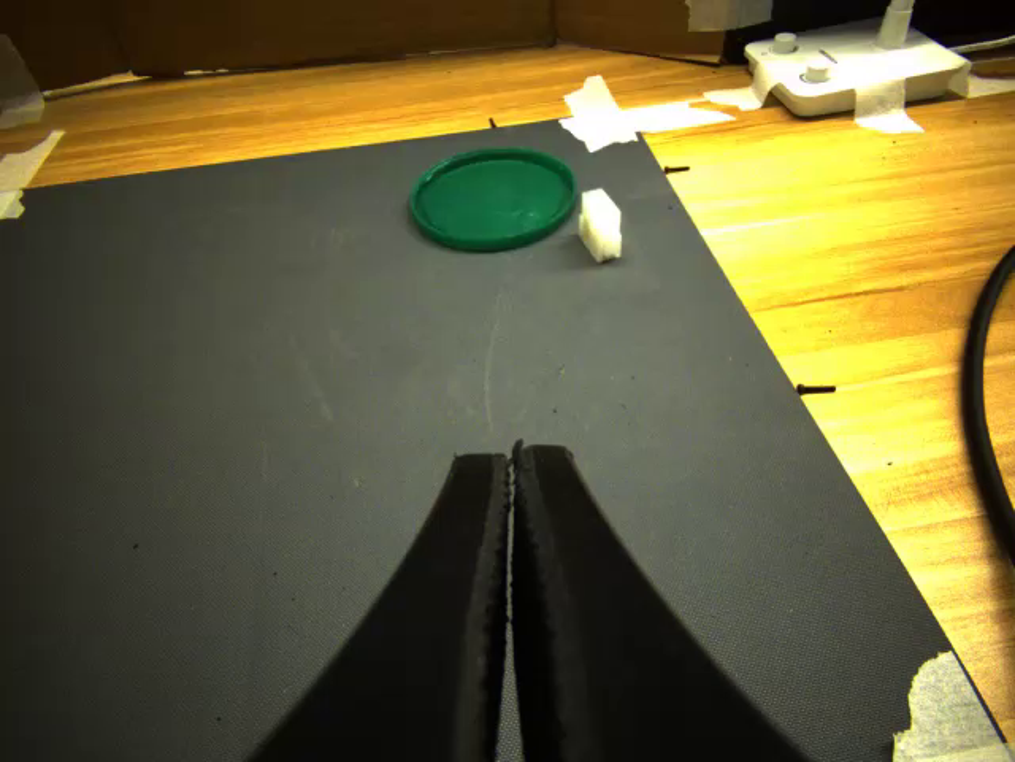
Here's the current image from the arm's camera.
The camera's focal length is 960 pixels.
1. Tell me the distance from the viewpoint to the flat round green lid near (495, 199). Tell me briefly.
Close to 42.8 cm.
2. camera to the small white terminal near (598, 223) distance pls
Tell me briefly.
About 38.0 cm.
